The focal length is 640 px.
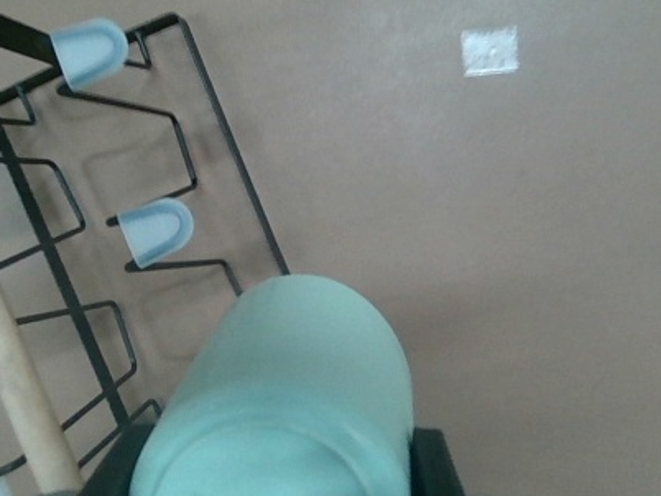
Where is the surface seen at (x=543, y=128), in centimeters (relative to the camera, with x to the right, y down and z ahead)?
(12.0, -6.7, 35.5)

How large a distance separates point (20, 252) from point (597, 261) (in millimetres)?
348

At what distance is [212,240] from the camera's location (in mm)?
383

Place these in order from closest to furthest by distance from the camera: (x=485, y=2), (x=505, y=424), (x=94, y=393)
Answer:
(x=485, y=2) < (x=505, y=424) < (x=94, y=393)

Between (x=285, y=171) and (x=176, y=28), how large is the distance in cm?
10.6

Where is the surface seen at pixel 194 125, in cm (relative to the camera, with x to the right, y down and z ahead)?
(-8.1, -7.3, 37.6)

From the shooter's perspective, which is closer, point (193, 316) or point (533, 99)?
point (533, 99)

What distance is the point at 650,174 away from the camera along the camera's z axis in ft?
1.155

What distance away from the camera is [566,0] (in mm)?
346

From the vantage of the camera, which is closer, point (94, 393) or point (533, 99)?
point (533, 99)

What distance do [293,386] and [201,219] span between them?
10.63 inches

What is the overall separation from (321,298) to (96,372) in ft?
0.796

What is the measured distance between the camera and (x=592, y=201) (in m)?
0.357

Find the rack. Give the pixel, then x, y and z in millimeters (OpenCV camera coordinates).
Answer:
(165,227), at (-60, -8, 232)

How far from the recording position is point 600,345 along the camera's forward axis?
1.200 feet

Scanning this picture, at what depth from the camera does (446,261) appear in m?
0.369

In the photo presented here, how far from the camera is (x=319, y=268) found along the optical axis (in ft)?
1.241

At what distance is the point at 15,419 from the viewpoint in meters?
0.202
